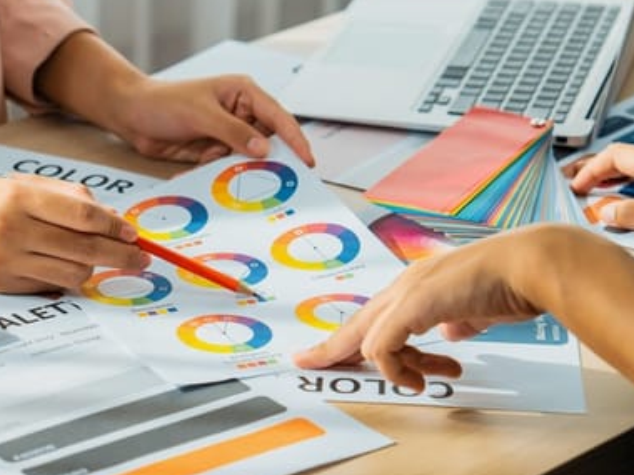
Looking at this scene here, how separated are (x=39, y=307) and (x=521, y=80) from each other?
602 millimetres

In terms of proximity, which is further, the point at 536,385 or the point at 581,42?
the point at 581,42

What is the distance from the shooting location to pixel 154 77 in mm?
1563

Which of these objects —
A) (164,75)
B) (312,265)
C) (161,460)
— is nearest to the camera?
(161,460)

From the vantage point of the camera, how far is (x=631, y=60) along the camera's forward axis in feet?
5.43

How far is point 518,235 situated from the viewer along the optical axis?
3.43 ft

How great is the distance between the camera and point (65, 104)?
5.03 feet

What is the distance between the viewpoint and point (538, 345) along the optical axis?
3.72 feet

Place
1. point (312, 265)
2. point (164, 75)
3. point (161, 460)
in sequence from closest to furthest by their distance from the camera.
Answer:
point (161, 460), point (312, 265), point (164, 75)

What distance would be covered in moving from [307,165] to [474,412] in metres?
0.41

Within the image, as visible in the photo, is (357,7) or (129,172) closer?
(129,172)

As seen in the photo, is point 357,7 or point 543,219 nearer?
point 543,219

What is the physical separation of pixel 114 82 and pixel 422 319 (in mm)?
544

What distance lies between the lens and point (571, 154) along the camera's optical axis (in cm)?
147

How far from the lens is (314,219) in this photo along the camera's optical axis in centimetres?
129

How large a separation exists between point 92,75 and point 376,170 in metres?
0.29

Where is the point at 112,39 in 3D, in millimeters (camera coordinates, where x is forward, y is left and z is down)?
(2671, 330, -322)

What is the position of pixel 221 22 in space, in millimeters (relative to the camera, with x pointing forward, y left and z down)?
(2800, 161, -363)

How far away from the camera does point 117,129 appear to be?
148 centimetres

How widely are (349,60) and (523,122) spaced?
0.24m

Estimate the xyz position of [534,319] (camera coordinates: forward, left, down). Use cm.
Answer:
(116, -15, 6)

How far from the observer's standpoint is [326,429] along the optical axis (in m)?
1.02

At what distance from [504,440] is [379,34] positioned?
2.43 feet
